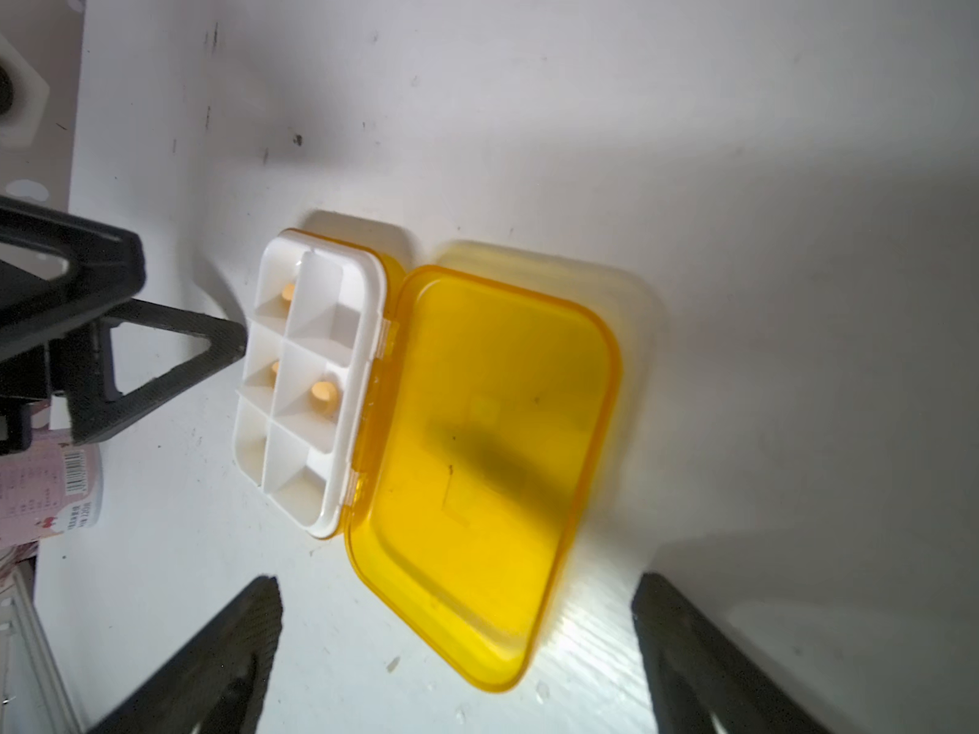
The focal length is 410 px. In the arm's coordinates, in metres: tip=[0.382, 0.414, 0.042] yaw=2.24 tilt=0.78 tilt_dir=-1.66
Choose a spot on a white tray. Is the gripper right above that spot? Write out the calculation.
White tray: at (311, 381)
Where the gripper would land: (514, 558)
Offset right in the picture ≈ -0.075 m
Offset up in the picture ≈ 0.047 m
Picture right, in the arm's axes = (cos(yaw), sin(yaw)) = (cos(2.24), sin(2.24)) = (-0.620, 0.784)
Picture up, in the arm's axes = (-sin(yaw), cos(yaw)) = (-0.784, -0.620)
Move = offset right × picture right + offset up × picture up = -0.075 × (-0.620, 0.784) + 0.047 × (-0.784, -0.620) = (0.010, -0.088) m
New position = tip + move = (0.382, 0.414) + (0.010, -0.088) = (0.392, 0.326) m
Distance to move = √(0.010² + (-0.088)²) = 0.089 m
Lined up (within 0.02 m)? 0.089 ≥ 0.02, so no
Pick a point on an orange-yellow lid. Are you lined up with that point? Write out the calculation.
Orange-yellow lid: at (485, 469)
Where the gripper would land: (514, 558)
Offset right in the picture ≈ -0.009 m
Offset up in the picture ≈ 0.022 m
Picture right, in the arm's axes = (cos(yaw), sin(yaw)) = (cos(2.24), sin(2.24)) = (-0.620, 0.784)
Picture up, in the arm's axes = (-sin(yaw), cos(yaw)) = (-0.784, -0.620)
Move = offset right × picture right + offset up × picture up = -0.009 × (-0.620, 0.784) + 0.022 × (-0.784, -0.620) = (-0.012, -0.021) m
New position = tip + move = (0.382, 0.414) + (-0.012, -0.021) = (0.370, 0.393) m
Distance to move = √((-0.012)² + (-0.021)²) = 0.024 m
Lined up (within 0.02 m)? 0.024 ≥ 0.02, so no
